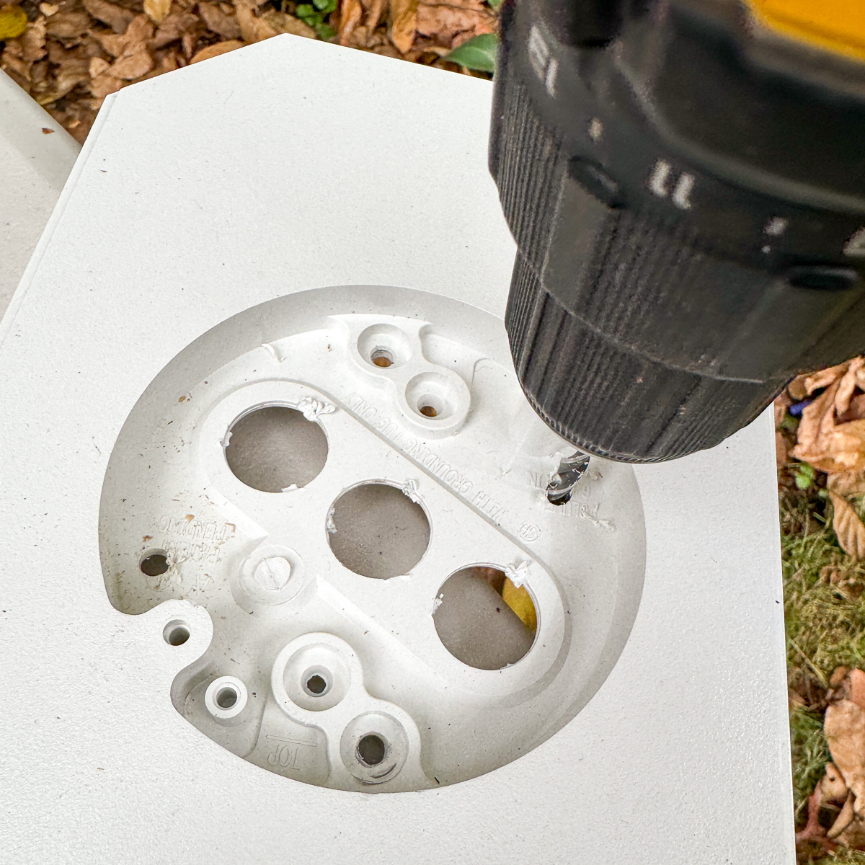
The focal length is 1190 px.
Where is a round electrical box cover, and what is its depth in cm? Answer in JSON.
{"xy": [367, 540], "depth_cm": 24.8}
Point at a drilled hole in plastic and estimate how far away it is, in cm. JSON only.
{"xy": [484, 618], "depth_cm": 25.3}
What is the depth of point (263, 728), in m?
0.23
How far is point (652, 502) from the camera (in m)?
0.23
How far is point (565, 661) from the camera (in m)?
0.23
